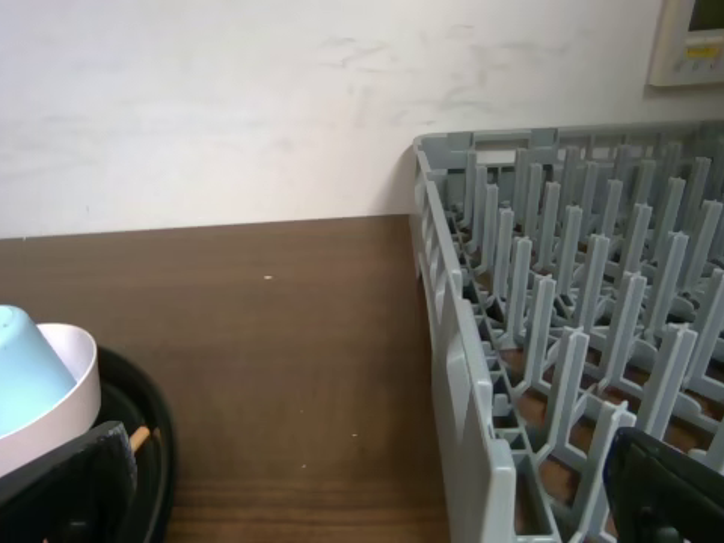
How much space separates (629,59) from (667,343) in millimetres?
438

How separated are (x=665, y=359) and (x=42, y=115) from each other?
662 mm

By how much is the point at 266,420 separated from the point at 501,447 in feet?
0.655

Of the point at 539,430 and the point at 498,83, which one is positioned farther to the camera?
the point at 498,83

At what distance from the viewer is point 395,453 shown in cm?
31.0

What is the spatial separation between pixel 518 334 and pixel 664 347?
129 millimetres

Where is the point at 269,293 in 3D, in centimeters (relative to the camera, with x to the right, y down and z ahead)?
(-9.2, 2.2, 48.7)

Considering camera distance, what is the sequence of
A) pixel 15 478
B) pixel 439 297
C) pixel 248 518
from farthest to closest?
1. pixel 439 297
2. pixel 248 518
3. pixel 15 478

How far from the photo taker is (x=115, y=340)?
0.433 meters

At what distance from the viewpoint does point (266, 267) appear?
535 mm

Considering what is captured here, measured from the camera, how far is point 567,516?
24.4 centimetres

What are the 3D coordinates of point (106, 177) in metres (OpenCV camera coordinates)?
(-0.319, -0.117, 0.606)

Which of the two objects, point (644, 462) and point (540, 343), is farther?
point (540, 343)

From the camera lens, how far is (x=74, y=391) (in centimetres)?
30.6

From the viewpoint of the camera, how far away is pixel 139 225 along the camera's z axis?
2.093 feet

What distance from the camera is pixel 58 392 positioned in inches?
12.67

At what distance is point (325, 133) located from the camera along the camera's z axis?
58.5 centimetres
